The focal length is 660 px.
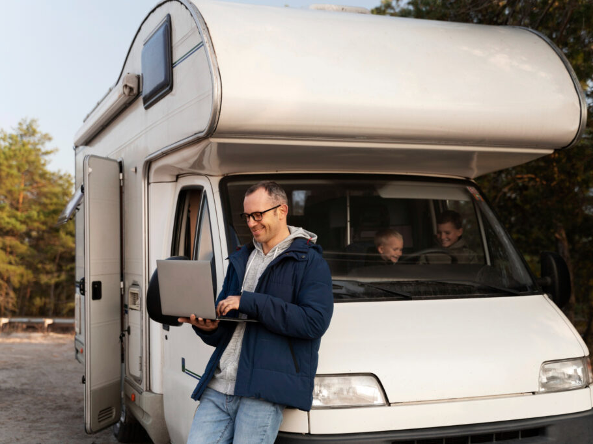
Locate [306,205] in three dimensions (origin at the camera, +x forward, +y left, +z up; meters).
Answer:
(3.99, -0.06, 0.10)

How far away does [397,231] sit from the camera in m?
4.08

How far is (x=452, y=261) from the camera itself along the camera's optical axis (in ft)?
13.2

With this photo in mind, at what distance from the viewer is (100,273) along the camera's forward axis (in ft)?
16.4

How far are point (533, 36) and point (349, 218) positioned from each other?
1716mm

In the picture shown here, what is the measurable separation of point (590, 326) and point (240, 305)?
9.36 metres

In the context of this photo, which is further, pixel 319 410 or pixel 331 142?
pixel 331 142

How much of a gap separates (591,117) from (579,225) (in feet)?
14.9

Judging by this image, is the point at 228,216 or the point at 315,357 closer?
the point at 315,357

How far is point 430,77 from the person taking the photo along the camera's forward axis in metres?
3.70

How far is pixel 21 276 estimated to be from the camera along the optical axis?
30225 millimetres

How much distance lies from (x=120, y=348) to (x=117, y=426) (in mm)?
951

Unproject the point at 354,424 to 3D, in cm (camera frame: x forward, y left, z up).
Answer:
(293, -26, -90)

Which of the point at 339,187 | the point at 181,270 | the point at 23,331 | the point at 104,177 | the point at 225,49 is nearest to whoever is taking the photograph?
the point at 181,270

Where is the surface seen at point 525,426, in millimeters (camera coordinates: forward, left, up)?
(3109, -1081, -964)

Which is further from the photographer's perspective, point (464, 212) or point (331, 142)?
point (464, 212)

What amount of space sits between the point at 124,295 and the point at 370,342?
8.99 feet

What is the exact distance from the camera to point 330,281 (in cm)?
281

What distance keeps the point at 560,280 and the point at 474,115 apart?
3.88 ft

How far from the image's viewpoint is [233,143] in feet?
11.3

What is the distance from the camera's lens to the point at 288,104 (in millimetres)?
3362

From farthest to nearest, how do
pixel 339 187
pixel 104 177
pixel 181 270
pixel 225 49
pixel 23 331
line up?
1. pixel 23 331
2. pixel 104 177
3. pixel 339 187
4. pixel 225 49
5. pixel 181 270

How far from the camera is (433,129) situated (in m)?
3.64
